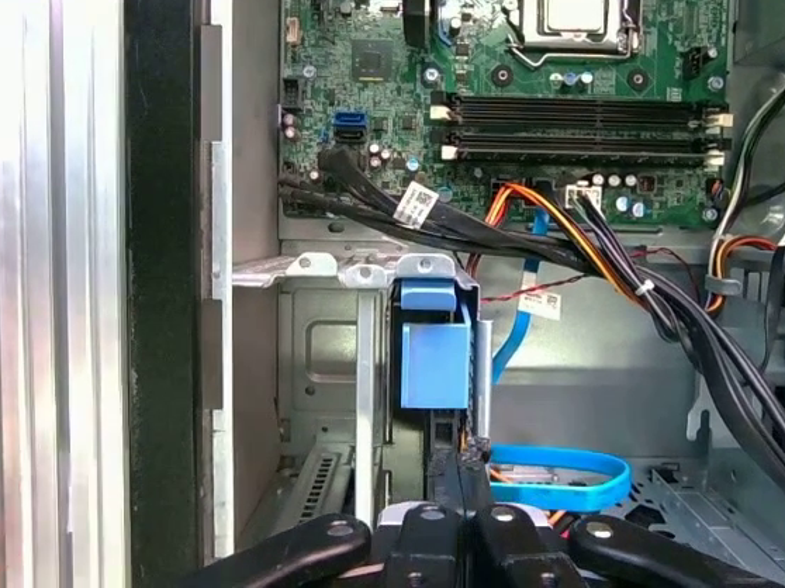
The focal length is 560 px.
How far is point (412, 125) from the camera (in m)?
0.302
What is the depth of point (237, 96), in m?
0.232
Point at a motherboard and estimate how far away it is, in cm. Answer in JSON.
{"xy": [477, 49], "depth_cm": 30.2}
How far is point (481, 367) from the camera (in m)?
0.181
